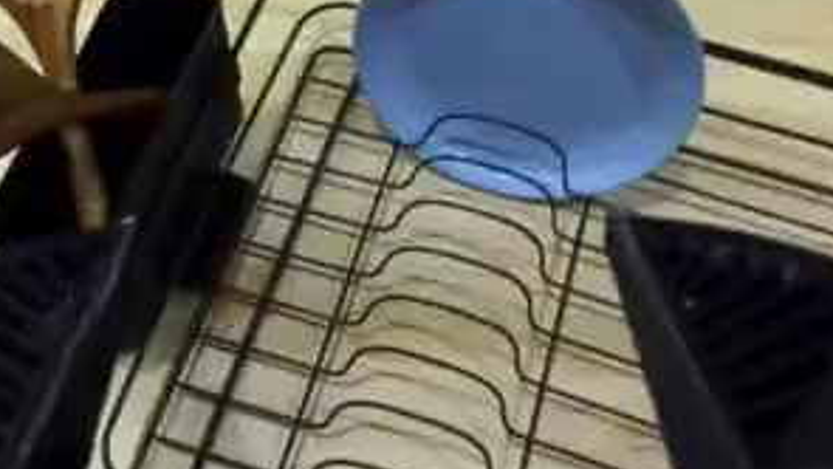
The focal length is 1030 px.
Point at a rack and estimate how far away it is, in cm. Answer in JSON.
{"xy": [393, 382], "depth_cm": 52.6}
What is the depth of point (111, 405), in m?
0.52
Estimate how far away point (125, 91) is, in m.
0.47
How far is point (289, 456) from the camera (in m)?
0.51
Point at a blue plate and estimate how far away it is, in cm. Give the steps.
Location: (526, 40)
Edges: (357, 60), (701, 60)
Size in the image = 701 - 357 = 344 px
Physical size ≈ 17.4 cm
Depth = focal length · physical size / size in the image = 1030 · 17.4 / 344 = 52.1 cm
